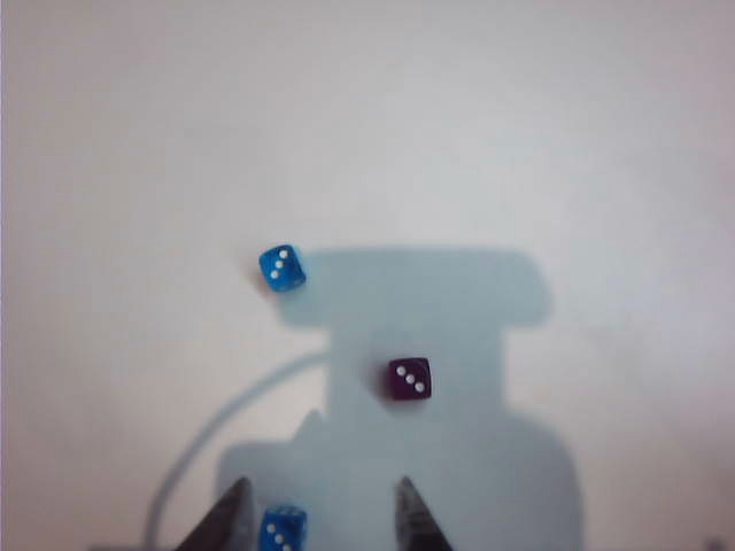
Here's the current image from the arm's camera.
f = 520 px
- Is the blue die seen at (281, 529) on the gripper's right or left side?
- That's left.
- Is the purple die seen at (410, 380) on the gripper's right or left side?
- That's right.
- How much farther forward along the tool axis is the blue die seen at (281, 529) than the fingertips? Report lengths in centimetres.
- 2.3 cm ahead.
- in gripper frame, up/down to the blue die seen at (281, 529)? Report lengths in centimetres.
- That's 5.3 cm down, gripper frame.
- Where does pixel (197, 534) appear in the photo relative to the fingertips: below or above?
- Pixel (197, 534) appears below the fingertips in the photo.
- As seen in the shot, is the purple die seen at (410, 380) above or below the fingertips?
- The purple die seen at (410, 380) appears above the fingertips in the shot.
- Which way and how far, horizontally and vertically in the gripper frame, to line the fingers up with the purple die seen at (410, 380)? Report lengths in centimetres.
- It's 1.8 cm right and 2.4 cm down.
